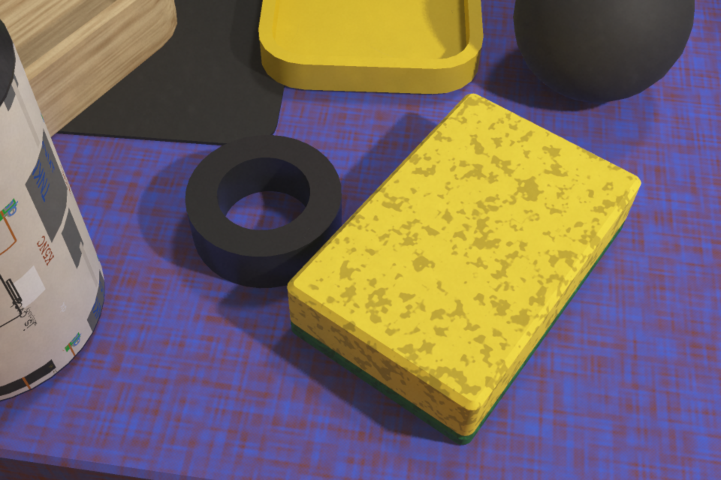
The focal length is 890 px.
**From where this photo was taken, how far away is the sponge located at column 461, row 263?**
27.9 centimetres

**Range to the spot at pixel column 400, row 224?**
28.7 centimetres

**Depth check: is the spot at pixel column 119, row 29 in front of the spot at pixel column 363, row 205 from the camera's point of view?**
no

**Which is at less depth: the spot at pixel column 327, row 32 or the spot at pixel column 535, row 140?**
the spot at pixel column 535, row 140

